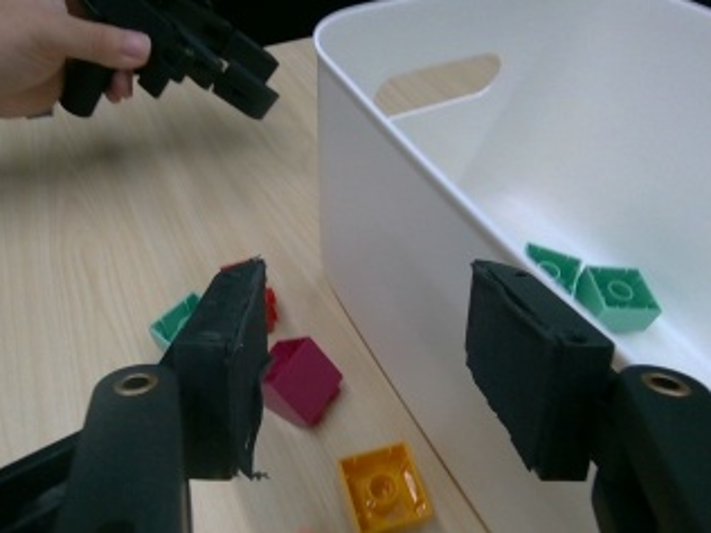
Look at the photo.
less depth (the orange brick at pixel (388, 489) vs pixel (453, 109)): the orange brick at pixel (388, 489)
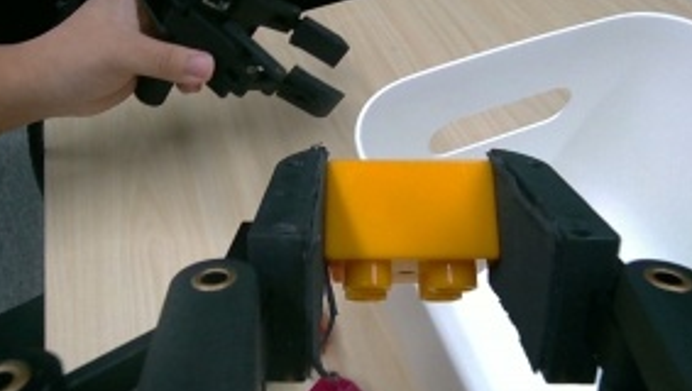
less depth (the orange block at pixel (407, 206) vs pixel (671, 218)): the orange block at pixel (407, 206)
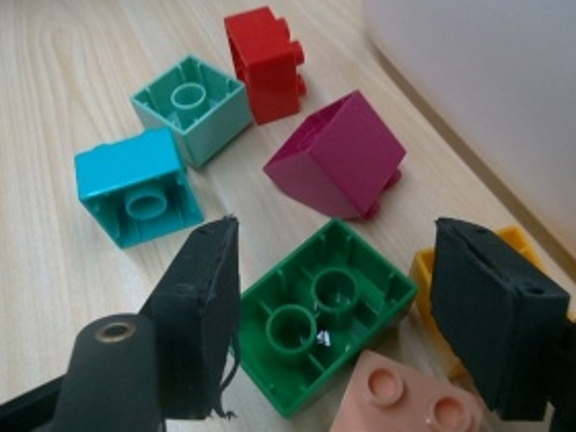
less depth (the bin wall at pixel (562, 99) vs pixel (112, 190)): the bin wall at pixel (562, 99)
